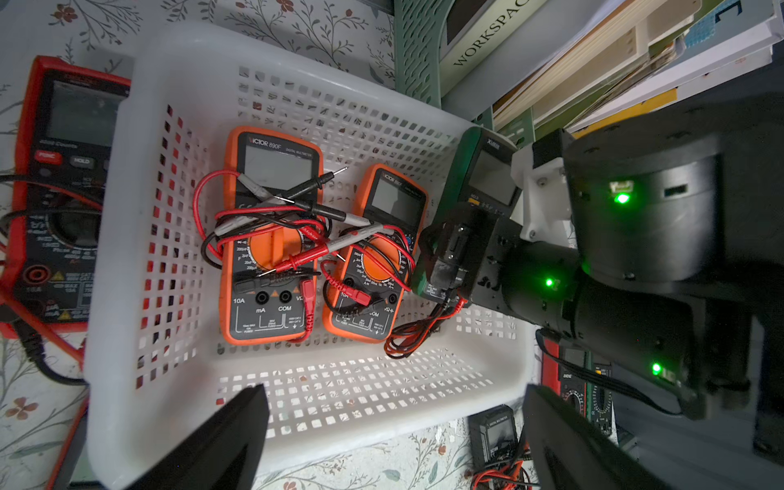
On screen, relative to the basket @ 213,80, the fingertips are lower.
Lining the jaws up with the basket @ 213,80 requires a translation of 12.1 cm left and 9.7 cm up.
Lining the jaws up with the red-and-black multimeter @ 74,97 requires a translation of 21.4 cm left and 8.7 cm up.
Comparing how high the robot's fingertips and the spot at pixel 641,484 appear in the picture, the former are higher.
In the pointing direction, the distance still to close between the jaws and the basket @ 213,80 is 15.2 cm.
